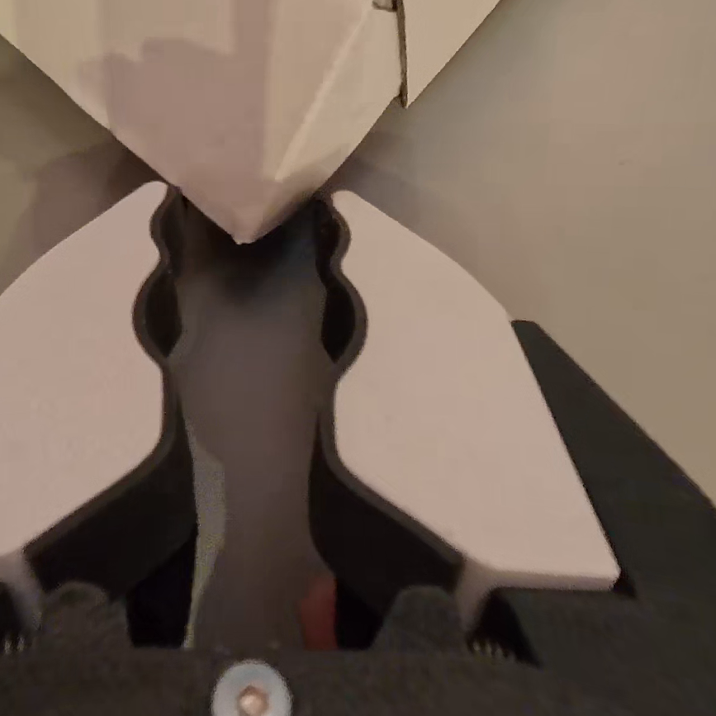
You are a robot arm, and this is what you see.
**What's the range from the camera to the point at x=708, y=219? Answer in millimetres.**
141 mm

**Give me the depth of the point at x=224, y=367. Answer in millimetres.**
149 mm

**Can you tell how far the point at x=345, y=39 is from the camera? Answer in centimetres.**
9.8 cm

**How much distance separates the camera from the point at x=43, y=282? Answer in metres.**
0.091 m

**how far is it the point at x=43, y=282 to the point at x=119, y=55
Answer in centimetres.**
5.5 cm

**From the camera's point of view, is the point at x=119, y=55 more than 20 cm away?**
nope

